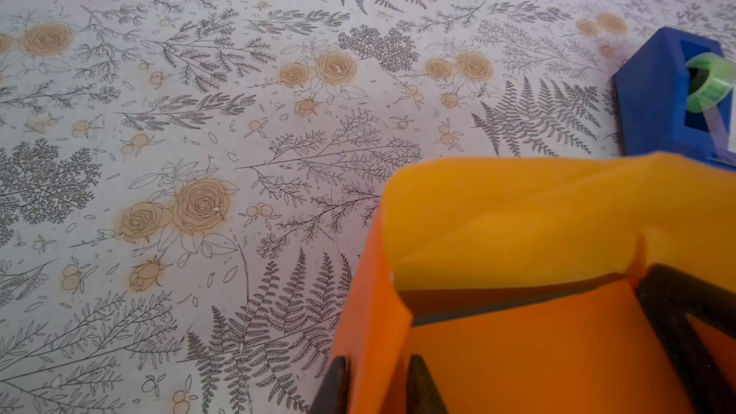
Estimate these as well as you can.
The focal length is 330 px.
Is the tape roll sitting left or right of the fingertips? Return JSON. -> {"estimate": "right"}
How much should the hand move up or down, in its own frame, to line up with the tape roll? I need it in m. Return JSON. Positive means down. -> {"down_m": -0.042}
